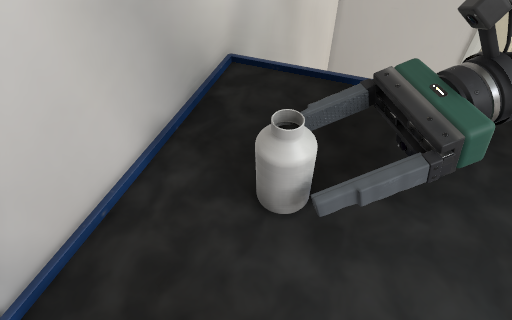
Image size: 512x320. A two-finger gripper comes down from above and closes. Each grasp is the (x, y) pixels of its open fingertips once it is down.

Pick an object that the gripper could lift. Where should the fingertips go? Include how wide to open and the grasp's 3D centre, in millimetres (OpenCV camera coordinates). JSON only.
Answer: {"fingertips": [[243, 146], [329, 152]], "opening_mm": 77, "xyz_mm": [27, -9, 285]}

